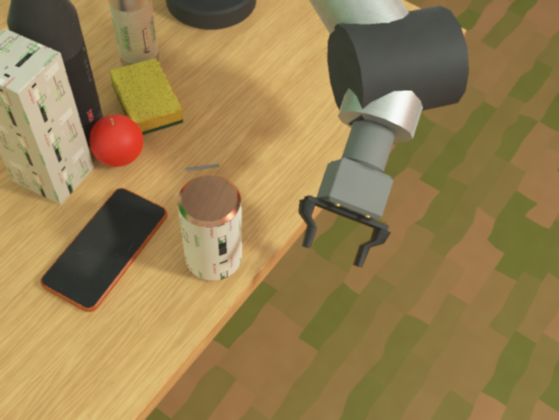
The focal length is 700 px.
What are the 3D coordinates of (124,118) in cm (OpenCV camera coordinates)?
(-19.2, -11.3, 87.1)

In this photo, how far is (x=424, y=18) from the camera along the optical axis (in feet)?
2.338

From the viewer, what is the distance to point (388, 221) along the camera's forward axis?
176.7 cm

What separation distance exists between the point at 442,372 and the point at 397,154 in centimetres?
61.2

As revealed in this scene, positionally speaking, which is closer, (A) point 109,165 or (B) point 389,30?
(B) point 389,30

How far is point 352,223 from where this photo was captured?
1.760 m

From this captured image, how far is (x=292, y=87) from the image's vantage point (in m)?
0.990

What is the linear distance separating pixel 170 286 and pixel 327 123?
31.6cm

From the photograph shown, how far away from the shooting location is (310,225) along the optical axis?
0.710 m

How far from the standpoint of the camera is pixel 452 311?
1.632m

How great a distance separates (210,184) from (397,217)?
110.2 cm

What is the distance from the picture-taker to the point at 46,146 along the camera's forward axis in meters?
0.783

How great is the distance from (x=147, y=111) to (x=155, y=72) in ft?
0.235

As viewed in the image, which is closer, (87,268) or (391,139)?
(391,139)

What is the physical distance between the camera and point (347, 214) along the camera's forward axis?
0.718m

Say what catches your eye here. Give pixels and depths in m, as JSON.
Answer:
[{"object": "sponge", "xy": [147, 95], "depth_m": 0.932}, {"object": "box", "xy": [39, 120], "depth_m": 0.751}]

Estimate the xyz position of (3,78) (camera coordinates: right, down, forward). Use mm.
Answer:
(-278, -133, 711)

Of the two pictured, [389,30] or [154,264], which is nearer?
[389,30]
